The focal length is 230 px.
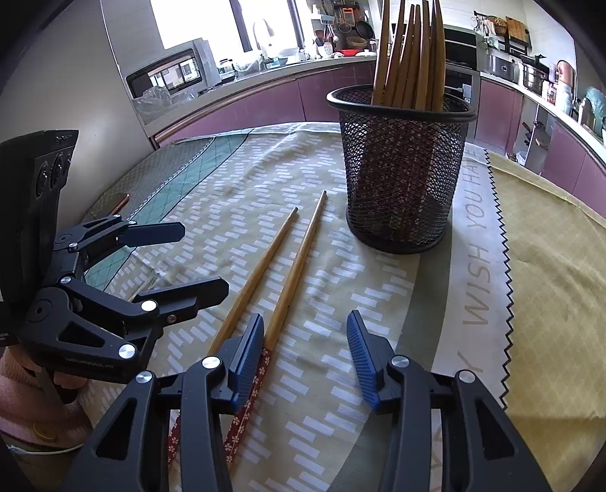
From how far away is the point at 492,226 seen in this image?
0.480 feet

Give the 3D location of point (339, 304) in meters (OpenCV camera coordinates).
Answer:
(0.021, 0.025, 0.136)

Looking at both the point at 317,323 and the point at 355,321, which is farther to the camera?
the point at 317,323

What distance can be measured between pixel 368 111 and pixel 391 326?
0.11 m

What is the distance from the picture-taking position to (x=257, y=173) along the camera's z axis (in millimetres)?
254

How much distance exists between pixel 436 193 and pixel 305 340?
0.11 metres

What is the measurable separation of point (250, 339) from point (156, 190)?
33.1cm

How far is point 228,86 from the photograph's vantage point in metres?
0.61

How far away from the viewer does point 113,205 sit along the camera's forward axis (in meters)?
0.31

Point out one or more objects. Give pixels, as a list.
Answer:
- pink sleeve (23, 409)
- black mesh holder (402, 170)

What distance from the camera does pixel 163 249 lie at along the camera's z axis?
0.20 meters

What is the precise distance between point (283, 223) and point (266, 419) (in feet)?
0.48

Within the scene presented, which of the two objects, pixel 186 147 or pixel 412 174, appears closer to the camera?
pixel 412 174

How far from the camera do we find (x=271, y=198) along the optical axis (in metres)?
0.22

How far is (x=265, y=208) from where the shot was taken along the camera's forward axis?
209mm

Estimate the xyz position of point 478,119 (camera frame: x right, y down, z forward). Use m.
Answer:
(1.557, -1.279, 1.342)

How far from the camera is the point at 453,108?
10.3cm

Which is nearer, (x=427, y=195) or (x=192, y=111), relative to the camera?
(x=427, y=195)
